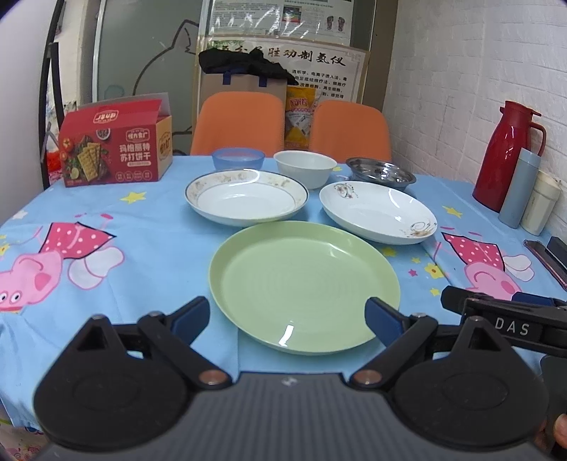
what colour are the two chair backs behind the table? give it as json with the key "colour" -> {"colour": "orange"}
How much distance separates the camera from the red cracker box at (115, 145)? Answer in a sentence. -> It's about 372 mm away.
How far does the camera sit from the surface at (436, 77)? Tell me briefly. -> 836 mm.
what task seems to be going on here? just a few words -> handling dishes on a table
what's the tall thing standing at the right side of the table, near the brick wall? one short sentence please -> it's a dark red pitcher with a handle.
